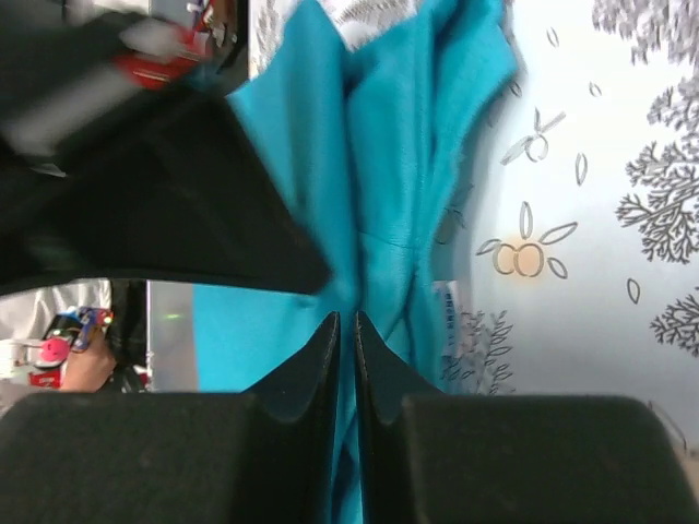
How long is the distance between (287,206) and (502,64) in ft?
0.264

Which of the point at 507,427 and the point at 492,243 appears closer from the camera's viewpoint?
the point at 507,427

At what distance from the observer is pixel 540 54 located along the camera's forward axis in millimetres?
118

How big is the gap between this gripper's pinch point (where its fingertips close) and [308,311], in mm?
43

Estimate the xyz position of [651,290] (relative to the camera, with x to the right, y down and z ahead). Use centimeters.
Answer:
(6.8, 0.5, 9.5)

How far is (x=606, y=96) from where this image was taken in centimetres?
10.3

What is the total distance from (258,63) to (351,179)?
0.594 feet

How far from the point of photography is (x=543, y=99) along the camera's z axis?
0.118 meters

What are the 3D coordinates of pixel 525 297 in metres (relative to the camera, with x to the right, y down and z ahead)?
(0.050, 0.009, 0.122)

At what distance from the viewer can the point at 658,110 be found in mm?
94

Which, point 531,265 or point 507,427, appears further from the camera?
point 531,265

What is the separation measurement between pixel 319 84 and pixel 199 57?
68 millimetres

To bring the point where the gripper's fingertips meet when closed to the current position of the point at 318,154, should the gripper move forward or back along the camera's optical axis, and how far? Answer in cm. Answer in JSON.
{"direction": "forward", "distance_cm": 1.9}

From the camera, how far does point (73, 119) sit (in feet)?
0.319

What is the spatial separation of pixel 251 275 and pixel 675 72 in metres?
0.127

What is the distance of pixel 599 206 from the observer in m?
0.105

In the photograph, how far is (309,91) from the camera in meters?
0.171

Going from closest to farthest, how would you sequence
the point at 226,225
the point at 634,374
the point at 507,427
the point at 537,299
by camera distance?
the point at 507,427 < the point at 634,374 < the point at 537,299 < the point at 226,225

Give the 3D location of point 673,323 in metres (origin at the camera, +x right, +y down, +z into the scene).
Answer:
(0.070, 0.012, 0.092)

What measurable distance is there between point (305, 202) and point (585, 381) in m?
0.116

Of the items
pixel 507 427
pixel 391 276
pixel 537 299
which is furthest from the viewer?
pixel 391 276

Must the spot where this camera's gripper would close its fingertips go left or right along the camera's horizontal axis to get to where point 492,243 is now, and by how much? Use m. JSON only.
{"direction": "right", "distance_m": 0.045}

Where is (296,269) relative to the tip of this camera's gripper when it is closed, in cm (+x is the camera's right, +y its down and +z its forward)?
(-1.8, -1.8, 0.8)

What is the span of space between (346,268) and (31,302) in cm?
104.1

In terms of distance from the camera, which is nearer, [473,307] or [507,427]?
[507,427]

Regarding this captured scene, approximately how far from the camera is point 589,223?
0.107 meters

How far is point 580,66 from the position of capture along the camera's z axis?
10.9 cm
